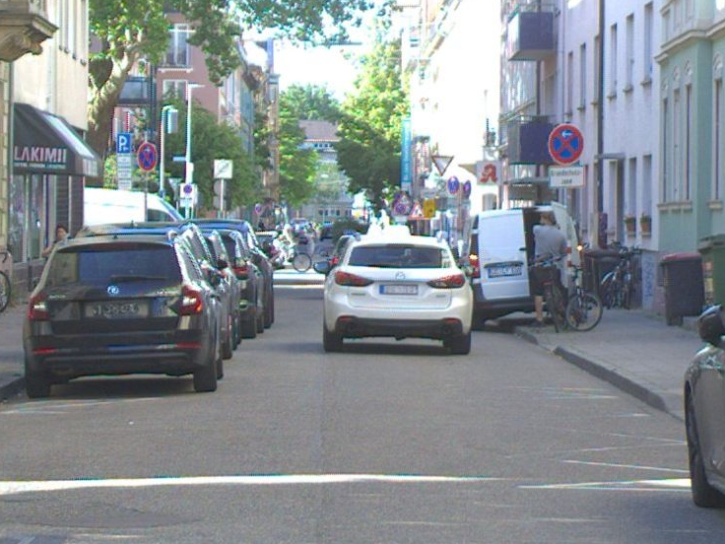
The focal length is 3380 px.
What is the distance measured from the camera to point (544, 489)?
19230 mm

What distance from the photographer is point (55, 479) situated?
64.9 ft

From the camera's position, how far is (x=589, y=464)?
21356 millimetres

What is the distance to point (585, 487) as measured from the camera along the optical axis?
1961 centimetres

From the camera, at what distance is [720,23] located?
51.2 m

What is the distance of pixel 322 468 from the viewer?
20431mm

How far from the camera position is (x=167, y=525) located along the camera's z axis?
1652 cm

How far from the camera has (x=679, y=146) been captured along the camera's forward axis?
2453 inches

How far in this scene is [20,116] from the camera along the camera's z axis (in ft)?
183
